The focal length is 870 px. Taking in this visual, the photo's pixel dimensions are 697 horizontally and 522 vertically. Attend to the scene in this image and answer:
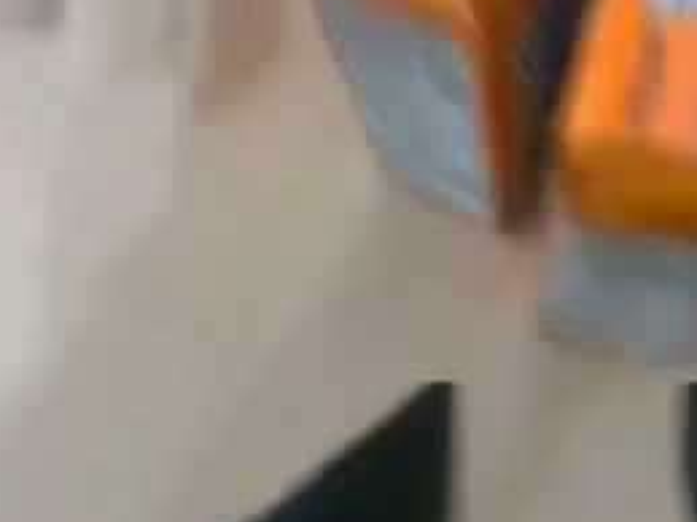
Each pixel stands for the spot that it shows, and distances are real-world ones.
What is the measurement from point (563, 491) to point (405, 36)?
134 millimetres

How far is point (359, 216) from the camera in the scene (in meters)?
0.27

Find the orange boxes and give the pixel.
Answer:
(561, 1)

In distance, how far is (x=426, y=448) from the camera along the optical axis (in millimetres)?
86

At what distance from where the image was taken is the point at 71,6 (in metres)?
0.37

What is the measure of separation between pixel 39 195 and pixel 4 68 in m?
0.06

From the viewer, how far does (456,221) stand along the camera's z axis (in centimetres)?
26.6

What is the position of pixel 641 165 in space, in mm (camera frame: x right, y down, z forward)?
(47, -15, 134)

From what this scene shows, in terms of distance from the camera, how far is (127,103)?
35.4 centimetres

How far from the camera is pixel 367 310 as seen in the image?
10.37 inches

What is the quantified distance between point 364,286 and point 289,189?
4.0cm

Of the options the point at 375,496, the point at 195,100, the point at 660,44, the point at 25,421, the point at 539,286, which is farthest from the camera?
the point at 195,100

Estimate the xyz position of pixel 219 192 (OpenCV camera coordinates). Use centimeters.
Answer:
(-3.9, -2.1, 28.4)

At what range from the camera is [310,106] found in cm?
28.7

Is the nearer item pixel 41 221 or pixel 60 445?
pixel 60 445

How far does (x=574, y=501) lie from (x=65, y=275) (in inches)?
7.95

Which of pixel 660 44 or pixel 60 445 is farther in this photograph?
pixel 60 445

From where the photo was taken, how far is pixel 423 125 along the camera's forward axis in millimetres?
210
